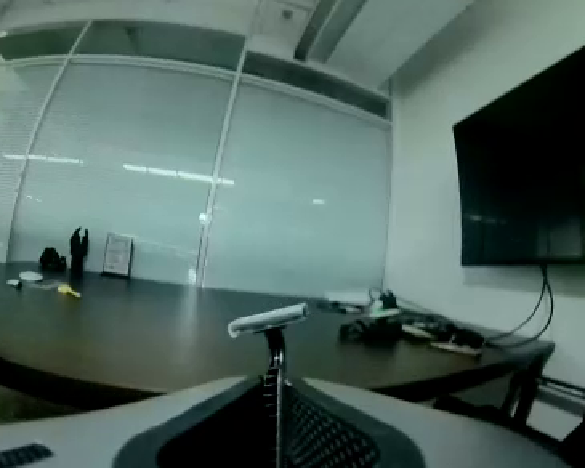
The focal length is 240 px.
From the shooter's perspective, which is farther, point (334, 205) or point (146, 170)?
point (334, 205)

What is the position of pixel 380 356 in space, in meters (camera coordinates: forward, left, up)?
(0.495, -0.205, -0.274)

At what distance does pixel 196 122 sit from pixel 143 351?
149.0 cm

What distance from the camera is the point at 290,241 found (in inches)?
61.22

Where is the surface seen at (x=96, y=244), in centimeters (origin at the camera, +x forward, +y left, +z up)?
(116.6, 114.6, -4.0)

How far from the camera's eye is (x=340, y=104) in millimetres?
1784

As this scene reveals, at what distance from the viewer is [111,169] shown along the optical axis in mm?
1237

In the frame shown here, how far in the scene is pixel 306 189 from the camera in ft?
5.341

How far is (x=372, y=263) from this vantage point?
173.6cm

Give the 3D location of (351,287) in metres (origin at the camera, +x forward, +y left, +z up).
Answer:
(1.663, -0.422, -0.374)

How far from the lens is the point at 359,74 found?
1.852 m

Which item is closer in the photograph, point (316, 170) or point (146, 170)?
point (146, 170)

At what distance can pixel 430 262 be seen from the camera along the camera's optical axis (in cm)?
138.8

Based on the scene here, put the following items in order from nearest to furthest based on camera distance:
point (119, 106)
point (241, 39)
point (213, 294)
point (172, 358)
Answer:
point (172, 358) → point (213, 294) → point (119, 106) → point (241, 39)

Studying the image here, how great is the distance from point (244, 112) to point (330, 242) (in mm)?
1062

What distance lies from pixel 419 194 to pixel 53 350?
74.10 inches

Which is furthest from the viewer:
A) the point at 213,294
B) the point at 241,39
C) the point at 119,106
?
the point at 241,39

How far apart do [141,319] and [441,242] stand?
4.988 feet

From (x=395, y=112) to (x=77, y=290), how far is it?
7.995 ft

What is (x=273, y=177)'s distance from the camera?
61.58 inches

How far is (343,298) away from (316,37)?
183.0 centimetres

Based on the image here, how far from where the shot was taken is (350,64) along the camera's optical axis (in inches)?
69.78

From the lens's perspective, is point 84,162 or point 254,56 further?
point 254,56
